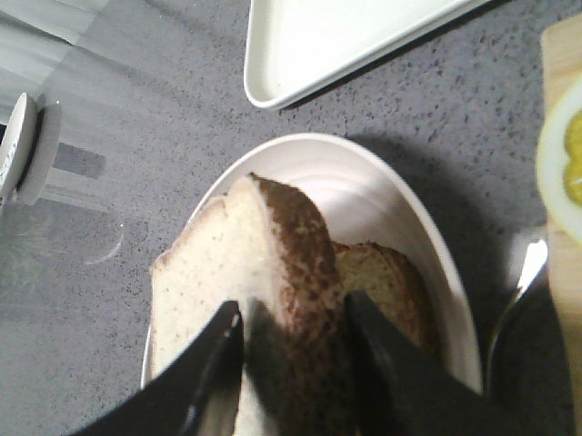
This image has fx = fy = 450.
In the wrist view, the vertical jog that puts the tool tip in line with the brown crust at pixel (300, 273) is 18 mm up.
